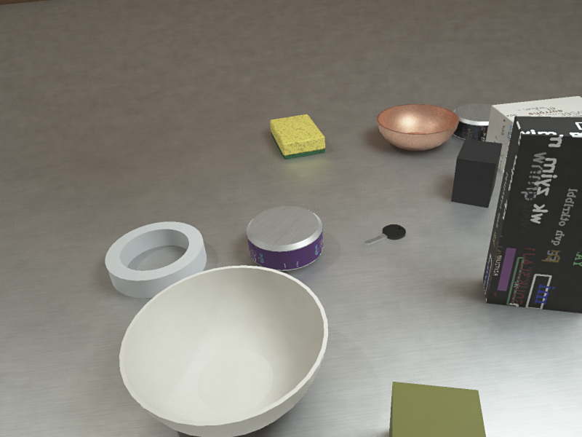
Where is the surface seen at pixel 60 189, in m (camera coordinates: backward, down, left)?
(-0.713, -0.044, 0.347)

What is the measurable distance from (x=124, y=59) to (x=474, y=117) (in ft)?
3.325

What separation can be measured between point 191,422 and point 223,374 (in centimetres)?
10.1

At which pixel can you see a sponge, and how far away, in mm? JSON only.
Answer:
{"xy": [297, 136], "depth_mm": 742}

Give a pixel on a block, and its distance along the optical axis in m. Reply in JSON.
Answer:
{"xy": [476, 172], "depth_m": 0.569}

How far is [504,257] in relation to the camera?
1.375ft

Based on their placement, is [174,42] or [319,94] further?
[174,42]

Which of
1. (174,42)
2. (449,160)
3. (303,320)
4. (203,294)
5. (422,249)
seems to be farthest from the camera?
(174,42)

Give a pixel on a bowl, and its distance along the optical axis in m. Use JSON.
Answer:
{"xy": [417, 124], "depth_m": 0.781}

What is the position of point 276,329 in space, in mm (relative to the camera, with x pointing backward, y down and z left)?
(-423, 99, 13)

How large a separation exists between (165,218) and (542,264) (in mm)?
439

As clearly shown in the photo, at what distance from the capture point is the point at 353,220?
58.6cm

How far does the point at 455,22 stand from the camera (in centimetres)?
141.2

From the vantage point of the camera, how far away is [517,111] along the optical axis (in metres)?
0.641

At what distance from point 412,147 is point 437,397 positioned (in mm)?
461

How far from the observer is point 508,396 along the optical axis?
1.209 ft

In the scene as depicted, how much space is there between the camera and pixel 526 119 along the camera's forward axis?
37.8 cm

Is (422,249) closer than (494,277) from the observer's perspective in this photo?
No

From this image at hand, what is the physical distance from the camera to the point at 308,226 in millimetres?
521

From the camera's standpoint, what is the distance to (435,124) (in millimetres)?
767
